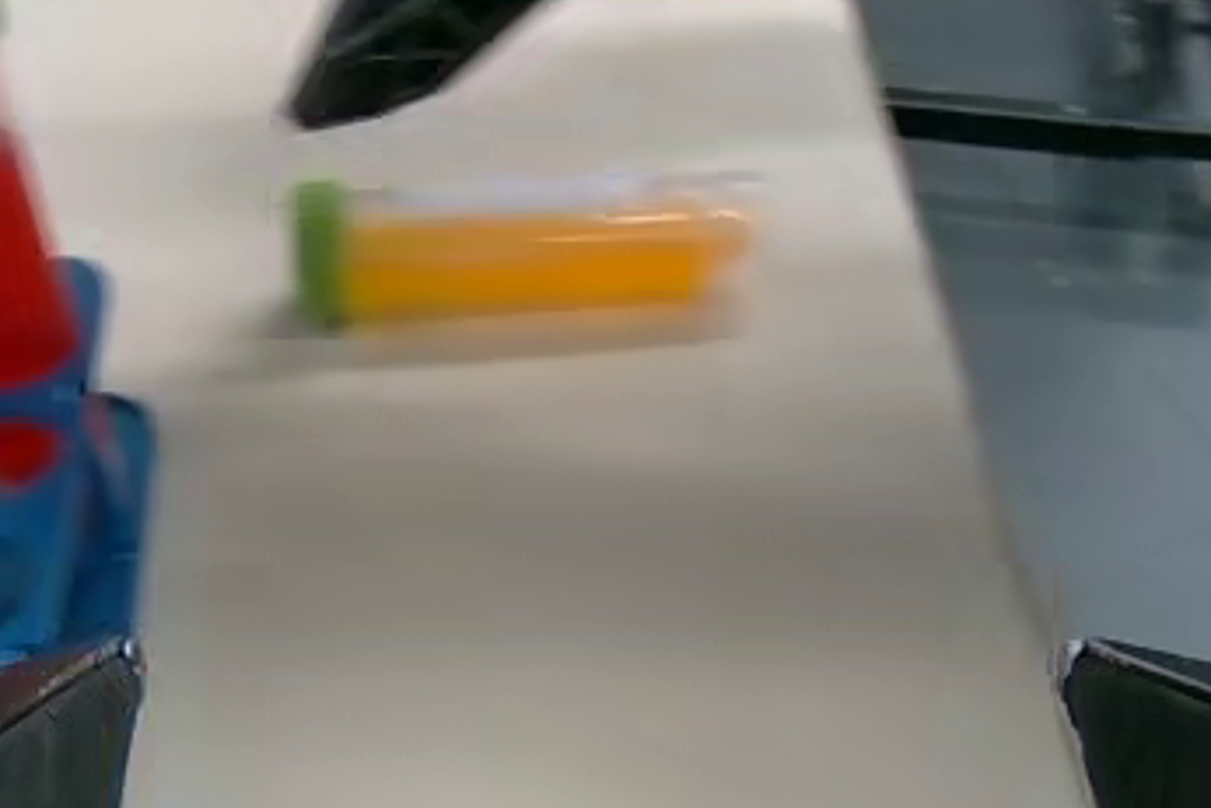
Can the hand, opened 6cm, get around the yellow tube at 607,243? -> yes
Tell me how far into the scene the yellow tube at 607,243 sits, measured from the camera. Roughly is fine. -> I'd estimate 33cm.
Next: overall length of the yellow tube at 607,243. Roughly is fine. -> It's about 11cm long.
